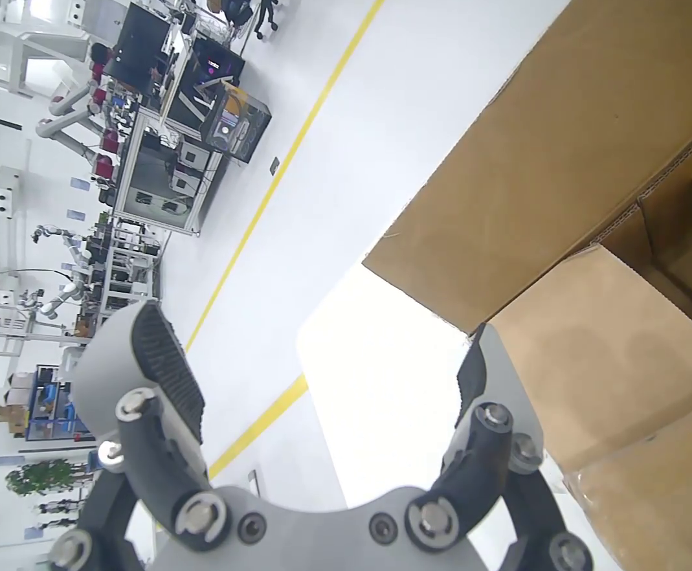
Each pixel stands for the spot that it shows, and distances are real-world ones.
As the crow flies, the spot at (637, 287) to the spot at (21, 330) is 606 centimetres.
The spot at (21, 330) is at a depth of 382 centimetres.
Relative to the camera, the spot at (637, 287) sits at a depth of 20 centimetres.
